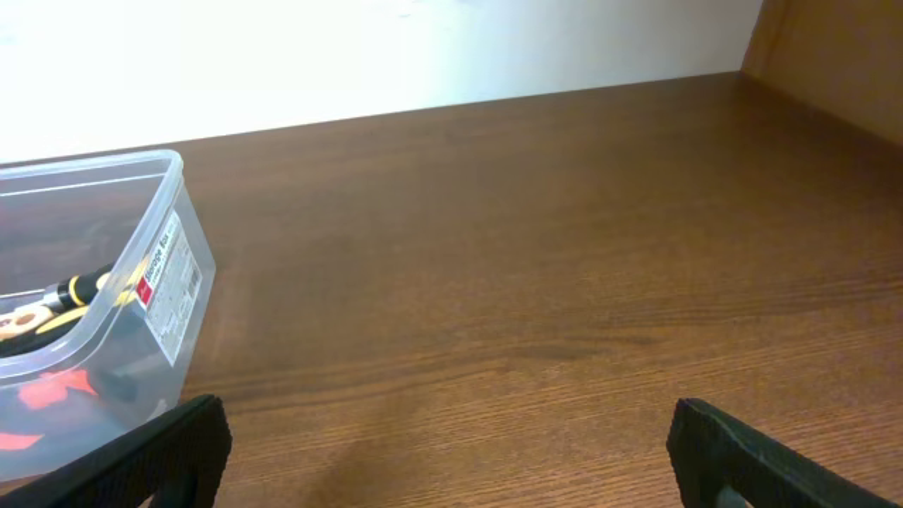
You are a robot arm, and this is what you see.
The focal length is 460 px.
Could you tell me how far to the left or right the printed label at (167, 288) is from the fingers?
Answer: The side-to-side move that centers the gripper on the printed label at (167, 288) is 165 millimeters left.
Side offset from my fingertips to the container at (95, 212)?
Answer: The side-to-side move that centers the gripper on the container is 258 millimeters left.
How far should I advance the hand so its fingertips are level with the container?
Answer: The approach-axis offset between the TCP and the container is 239 millimeters.
Checking: how far is the printed label at (167, 288) from my camera right now?
Answer: The camera is separated from the printed label at (167, 288) by 266 millimeters.
